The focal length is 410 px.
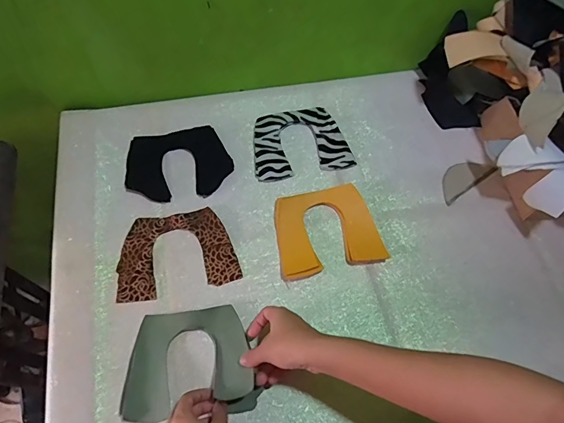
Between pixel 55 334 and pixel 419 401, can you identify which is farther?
pixel 55 334

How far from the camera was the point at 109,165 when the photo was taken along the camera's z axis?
2.095ft

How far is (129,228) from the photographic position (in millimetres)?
596

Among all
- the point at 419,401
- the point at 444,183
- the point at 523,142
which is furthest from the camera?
the point at 444,183

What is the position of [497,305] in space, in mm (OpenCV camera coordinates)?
(299, 130, 571)

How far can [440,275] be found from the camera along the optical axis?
23.05 inches

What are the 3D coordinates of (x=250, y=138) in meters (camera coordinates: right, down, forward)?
(-0.052, -0.120, 0.678)

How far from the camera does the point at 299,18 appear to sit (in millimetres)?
630

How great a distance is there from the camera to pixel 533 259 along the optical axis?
60.1cm

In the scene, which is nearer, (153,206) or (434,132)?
(153,206)

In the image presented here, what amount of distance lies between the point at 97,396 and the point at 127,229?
0.724 ft

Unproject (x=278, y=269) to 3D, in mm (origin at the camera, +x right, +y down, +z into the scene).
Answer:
(-5, 82, 583)

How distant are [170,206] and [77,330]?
20.6cm

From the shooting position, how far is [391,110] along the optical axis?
718 millimetres

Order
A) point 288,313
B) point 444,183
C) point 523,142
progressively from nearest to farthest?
1. point 288,313
2. point 523,142
3. point 444,183

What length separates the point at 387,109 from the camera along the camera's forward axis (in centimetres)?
71.8

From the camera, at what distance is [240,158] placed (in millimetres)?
659

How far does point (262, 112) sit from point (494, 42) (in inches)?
14.50

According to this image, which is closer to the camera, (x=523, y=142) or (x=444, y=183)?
(x=523, y=142)

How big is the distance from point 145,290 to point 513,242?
0.532m

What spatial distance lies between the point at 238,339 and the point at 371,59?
52.0 cm

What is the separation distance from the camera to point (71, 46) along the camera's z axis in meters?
0.594

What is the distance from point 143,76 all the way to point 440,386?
0.603m
